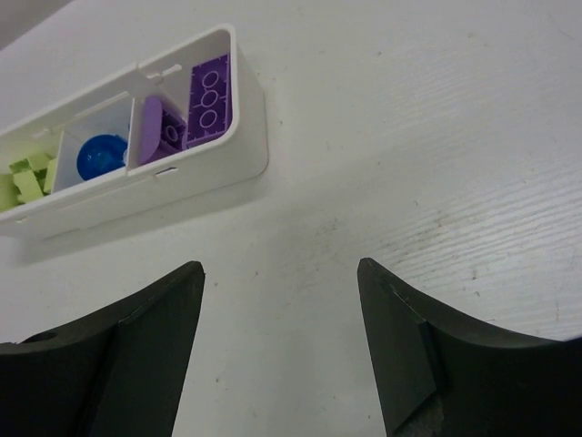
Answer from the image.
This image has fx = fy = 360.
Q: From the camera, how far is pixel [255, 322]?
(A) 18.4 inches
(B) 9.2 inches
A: B
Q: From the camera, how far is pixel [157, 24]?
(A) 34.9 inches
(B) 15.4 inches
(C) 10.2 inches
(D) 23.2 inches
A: B
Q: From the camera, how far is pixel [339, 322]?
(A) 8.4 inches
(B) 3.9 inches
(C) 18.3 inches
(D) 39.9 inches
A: A
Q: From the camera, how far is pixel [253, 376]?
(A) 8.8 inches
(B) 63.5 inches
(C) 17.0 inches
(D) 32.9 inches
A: A
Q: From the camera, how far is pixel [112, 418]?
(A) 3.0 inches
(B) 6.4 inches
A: A
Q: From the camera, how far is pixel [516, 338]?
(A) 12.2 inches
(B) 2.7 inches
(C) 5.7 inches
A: B
